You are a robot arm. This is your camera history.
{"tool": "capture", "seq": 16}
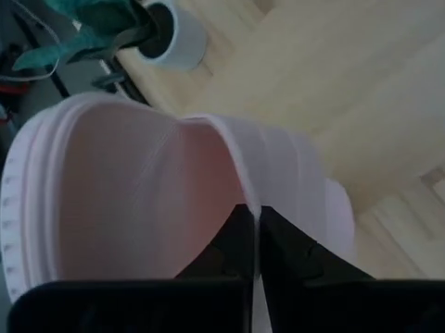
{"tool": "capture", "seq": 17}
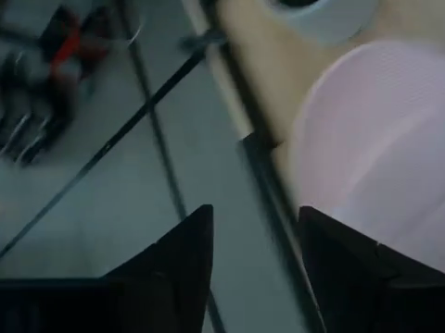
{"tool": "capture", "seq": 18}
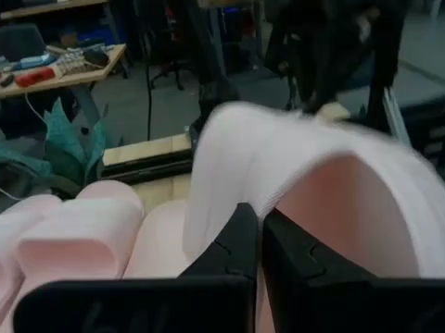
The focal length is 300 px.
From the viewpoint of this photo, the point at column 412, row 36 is 3.76 metres away.
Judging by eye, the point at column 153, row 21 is 3.51 metres from the camera.
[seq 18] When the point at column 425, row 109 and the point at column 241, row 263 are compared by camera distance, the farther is the point at column 425, row 109.
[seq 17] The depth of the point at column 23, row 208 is 3.09 metres.
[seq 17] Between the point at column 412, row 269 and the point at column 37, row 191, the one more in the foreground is the point at column 412, row 269.
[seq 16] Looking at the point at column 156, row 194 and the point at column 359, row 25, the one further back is the point at column 359, row 25.
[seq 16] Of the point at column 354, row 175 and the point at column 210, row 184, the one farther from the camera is the point at column 354, row 175.
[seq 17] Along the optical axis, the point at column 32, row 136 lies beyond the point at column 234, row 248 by 1.32 metres.
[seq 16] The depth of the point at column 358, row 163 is 0.24 metres.
